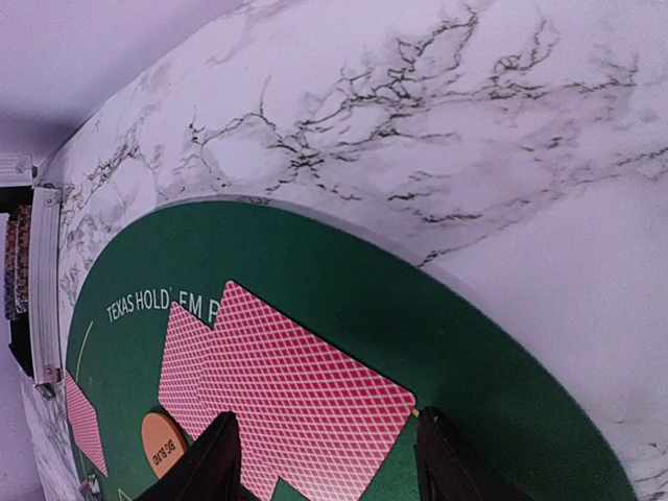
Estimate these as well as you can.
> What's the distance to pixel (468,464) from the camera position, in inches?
2.5 inches
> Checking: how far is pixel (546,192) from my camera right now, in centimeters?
8.6 centimeters
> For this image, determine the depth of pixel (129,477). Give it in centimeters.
20.3 centimeters
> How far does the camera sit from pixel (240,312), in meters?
0.141 meters
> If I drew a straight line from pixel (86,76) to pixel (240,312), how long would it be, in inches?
10.5 inches
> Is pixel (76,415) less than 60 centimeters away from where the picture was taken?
yes
